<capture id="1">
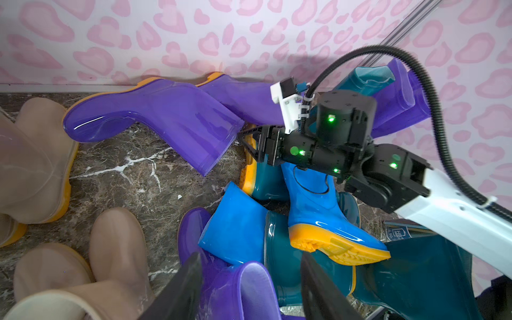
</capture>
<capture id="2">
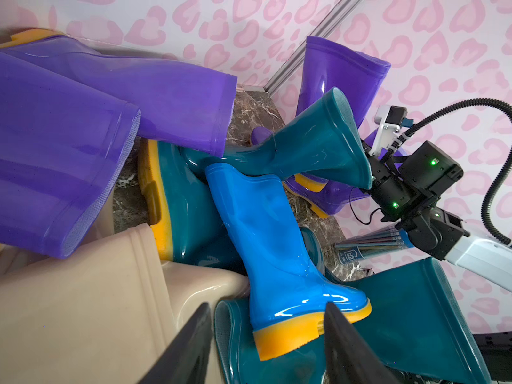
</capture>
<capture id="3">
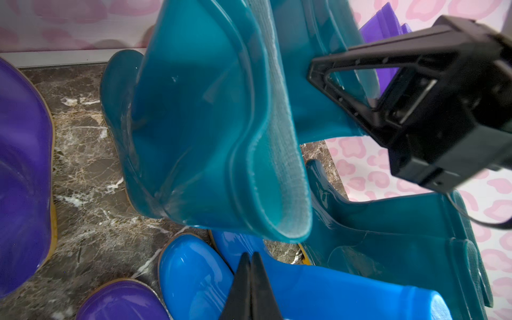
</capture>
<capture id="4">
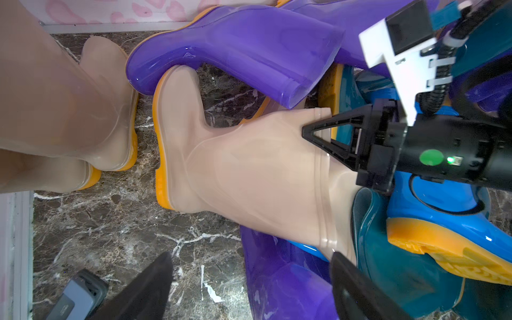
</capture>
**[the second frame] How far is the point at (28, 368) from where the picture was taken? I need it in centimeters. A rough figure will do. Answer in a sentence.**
The distance from the camera to the point at (28, 368) comes out to 15 centimetres.

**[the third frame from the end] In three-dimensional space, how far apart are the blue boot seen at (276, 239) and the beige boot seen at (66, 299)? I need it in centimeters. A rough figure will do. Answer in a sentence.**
Taking depth into account, the blue boot seen at (276, 239) and the beige boot seen at (66, 299) are 23 centimetres apart.

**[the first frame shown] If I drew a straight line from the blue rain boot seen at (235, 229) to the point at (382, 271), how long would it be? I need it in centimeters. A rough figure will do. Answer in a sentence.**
A string stretched from the blue rain boot seen at (235, 229) to the point at (382, 271) would measure 35 centimetres.

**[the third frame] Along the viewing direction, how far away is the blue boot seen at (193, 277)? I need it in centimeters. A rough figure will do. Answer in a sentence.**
The camera is separated from the blue boot seen at (193, 277) by 26 centimetres.

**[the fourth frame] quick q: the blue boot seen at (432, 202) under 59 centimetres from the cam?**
Yes.

